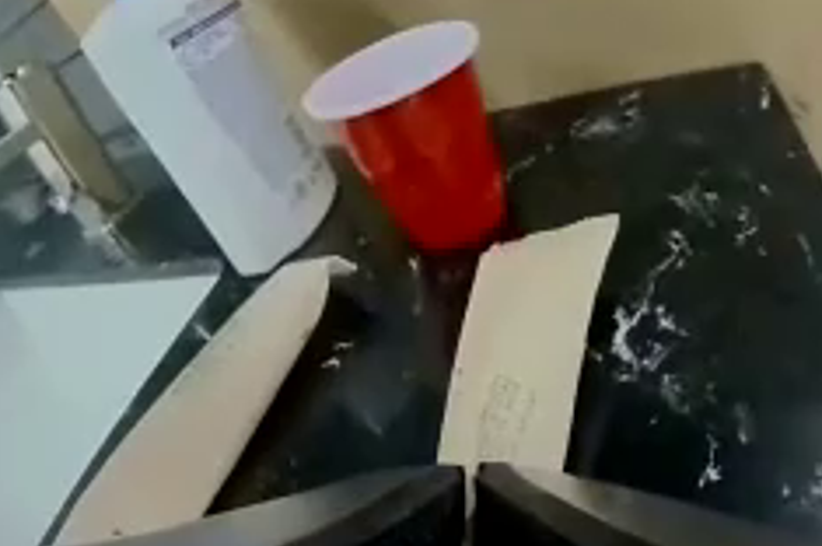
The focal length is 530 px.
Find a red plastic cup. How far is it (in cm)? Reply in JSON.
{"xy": [414, 134], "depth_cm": 18.8}
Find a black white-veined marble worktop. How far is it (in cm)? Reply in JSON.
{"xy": [739, 250], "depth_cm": 17.4}
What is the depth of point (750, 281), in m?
0.163
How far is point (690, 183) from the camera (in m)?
0.209
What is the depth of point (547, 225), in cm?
21.9
